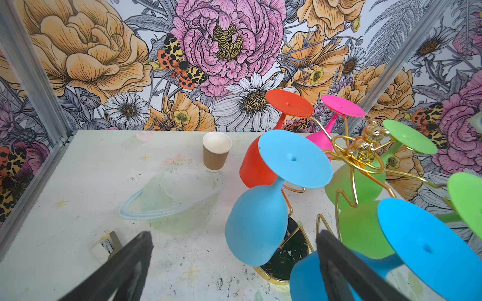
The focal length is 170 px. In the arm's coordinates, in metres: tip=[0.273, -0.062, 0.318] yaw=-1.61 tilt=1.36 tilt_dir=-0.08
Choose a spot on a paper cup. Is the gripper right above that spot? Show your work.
Paper cup: at (216, 151)
Spot straight below the gripper: below the picture
Error right in the picture ≈ -0.003 m
Error up in the picture ≈ 0.322 m
Picture right, in the arm's axes = (cos(yaw), sin(yaw)) = (cos(-1.61), sin(-1.61)) = (-0.039, -0.999)
Picture up, in the arm's axes = (-sin(yaw), cos(yaw)) = (0.999, -0.039)
Move = error right · picture right + error up · picture up = -0.003 · (-0.039, -0.999) + 0.322 · (0.999, -0.039) = (0.322, -0.010) m
Goal = tip + move = (0.273, -0.062) + (0.322, -0.010) = (0.595, -0.072) m
Distance to move = √(0.322² + (-0.010)²) = 0.322 m
Lined up (within 0.02 m)? 0.322 ≥ 0.02, so no
